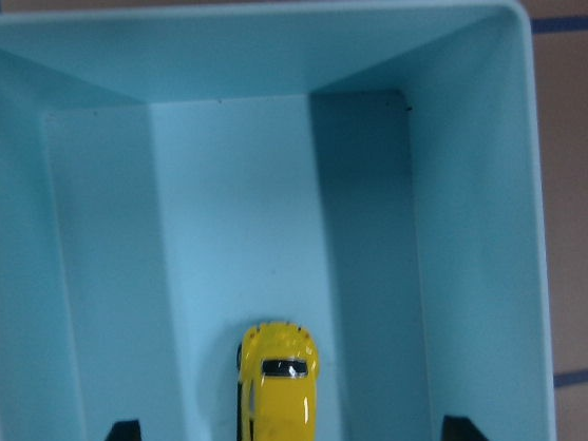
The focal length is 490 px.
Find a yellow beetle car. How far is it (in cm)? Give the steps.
Position in the image: (277, 359)
Edges: (238, 409), (315, 410)
Apparent size = √((315 - 238)² + (410 - 409)²) = 77 px
Actual size ≈ 4.5 cm
Depth = focal length · actual size / apparent size = 490 · 4.5 / 77 = 28.6 cm
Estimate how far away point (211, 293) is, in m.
0.297
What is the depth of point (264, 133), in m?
0.297
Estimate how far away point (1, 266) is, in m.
0.209
